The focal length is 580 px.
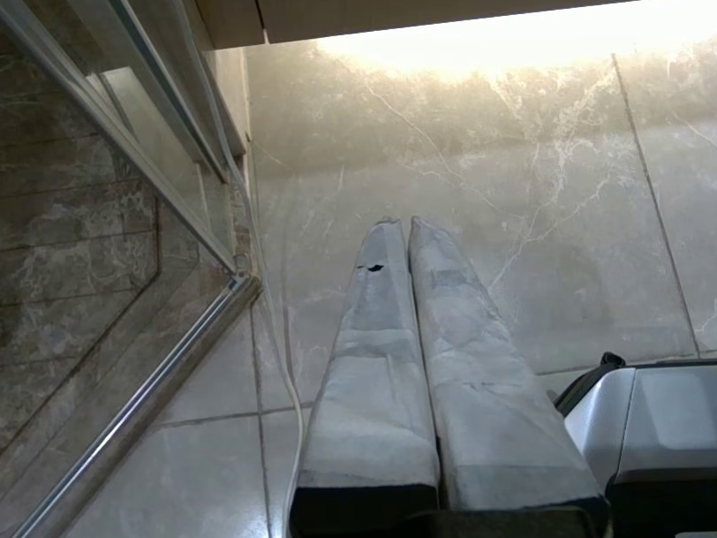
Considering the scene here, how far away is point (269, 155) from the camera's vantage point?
0.84m

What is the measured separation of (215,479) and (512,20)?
0.78 m

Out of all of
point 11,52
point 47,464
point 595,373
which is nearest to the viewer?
point 595,373

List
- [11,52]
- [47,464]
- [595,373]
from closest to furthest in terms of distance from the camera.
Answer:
[595,373], [47,464], [11,52]

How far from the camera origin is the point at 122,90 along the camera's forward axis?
0.42 meters

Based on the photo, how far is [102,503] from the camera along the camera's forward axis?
2.279 feet

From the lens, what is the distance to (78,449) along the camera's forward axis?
0.68m

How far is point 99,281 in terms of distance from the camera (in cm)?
74.8

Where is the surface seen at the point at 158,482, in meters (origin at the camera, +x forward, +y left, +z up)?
(0.703, 0.251, -0.267)

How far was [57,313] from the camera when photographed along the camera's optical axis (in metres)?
0.73

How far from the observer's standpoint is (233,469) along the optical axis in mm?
711

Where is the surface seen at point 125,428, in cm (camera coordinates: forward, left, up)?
(68.4, 28.4, -19.4)

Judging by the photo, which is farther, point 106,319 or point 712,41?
point 712,41

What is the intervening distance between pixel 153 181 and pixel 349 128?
44.9cm

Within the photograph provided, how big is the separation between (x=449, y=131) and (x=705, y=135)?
38.2 cm

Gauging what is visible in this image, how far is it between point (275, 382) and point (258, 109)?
412 millimetres

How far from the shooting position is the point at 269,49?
89.2 centimetres

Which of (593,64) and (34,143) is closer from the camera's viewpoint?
(34,143)

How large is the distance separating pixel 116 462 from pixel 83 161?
41.6cm

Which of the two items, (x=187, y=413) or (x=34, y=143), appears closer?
(x=187, y=413)

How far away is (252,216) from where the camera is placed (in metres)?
0.80

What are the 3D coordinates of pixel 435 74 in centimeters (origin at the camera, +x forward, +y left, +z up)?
(88.0, -11.5, 29.7)

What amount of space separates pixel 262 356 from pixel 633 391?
44.8 centimetres
